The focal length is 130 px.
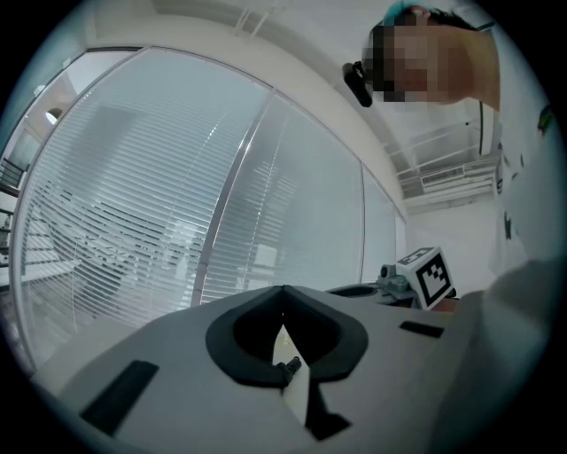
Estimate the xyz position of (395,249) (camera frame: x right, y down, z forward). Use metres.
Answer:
(1.685, 0.362, 1.651)

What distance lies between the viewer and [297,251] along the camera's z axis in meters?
0.678

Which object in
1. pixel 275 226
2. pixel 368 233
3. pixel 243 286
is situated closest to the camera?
pixel 243 286

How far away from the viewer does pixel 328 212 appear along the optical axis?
855 millimetres

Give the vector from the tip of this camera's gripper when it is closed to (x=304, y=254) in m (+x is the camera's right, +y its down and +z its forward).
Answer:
(0.103, 0.099, 0.590)

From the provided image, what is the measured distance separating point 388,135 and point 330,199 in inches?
98.44

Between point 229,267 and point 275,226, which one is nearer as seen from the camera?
point 229,267

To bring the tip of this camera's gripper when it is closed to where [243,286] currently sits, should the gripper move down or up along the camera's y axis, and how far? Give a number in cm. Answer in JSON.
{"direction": "down", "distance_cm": 19.9}

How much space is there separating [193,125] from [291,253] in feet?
2.561

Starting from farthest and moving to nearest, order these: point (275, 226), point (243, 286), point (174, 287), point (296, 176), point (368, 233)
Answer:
point (368, 233) > point (296, 176) > point (275, 226) > point (243, 286) > point (174, 287)

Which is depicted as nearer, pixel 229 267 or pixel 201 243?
pixel 201 243

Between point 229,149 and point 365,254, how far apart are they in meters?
1.270

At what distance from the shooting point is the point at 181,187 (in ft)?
1.410

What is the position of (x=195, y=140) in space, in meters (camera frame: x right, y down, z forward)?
(-0.390, -0.377, 0.469)

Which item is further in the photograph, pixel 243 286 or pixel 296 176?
pixel 296 176

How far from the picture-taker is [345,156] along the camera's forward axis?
112.2 centimetres

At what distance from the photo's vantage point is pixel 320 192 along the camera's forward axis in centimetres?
83.8

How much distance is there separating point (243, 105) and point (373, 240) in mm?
1550

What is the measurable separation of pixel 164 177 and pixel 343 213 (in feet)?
3.491

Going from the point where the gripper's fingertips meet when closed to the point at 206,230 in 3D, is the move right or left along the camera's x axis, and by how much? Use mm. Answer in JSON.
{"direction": "left", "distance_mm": 298}

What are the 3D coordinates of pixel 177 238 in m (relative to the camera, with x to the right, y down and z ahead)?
(-0.380, 0.045, 0.405)

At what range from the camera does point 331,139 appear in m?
1.048

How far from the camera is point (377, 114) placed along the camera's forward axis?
1567mm

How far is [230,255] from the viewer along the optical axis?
0.503m

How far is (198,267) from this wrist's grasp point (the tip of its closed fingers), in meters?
0.462

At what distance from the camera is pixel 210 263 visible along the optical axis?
1.495ft

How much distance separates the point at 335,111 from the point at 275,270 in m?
1.824
